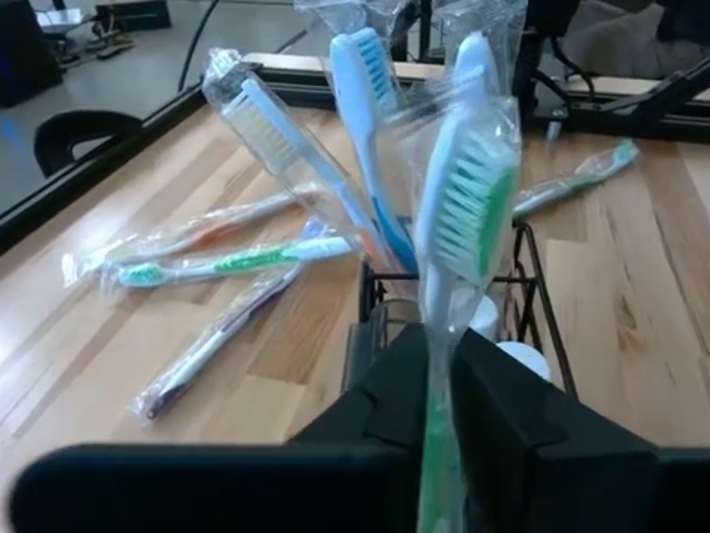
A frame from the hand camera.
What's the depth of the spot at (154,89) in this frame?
~3.093 m.
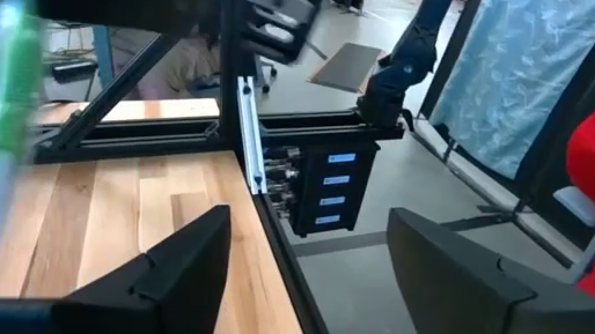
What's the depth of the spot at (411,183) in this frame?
~2.057 m.
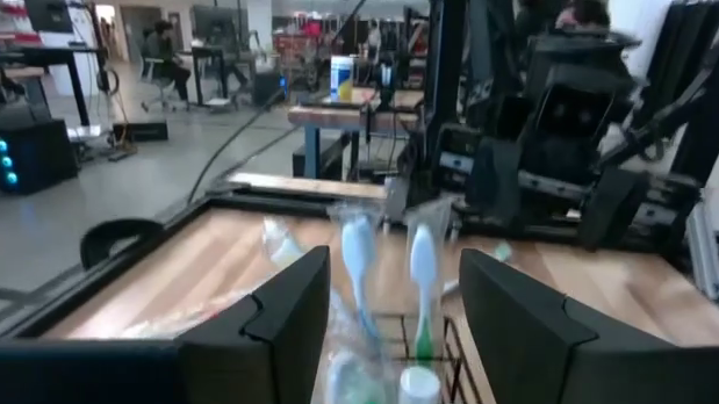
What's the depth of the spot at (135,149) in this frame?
~3.951 m.
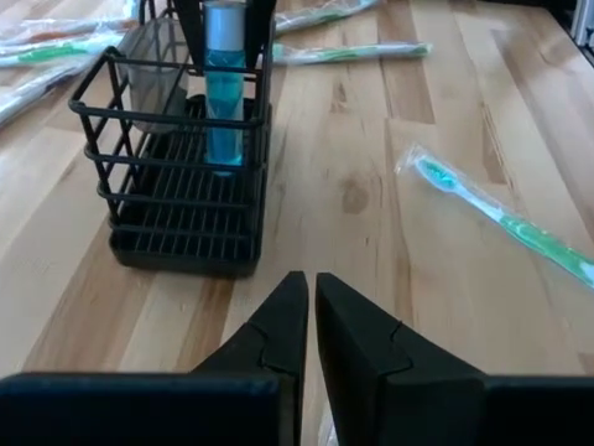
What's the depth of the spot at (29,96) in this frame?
~0.299 m.
